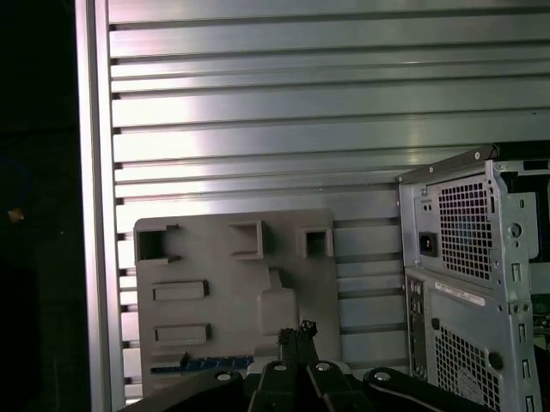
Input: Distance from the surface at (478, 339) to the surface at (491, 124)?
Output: Approximately 0.261 meters.
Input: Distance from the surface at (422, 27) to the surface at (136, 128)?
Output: Approximately 0.345 meters.
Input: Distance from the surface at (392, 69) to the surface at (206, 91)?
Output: Approximately 0.212 meters.
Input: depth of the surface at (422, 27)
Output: Approximately 0.386 meters.
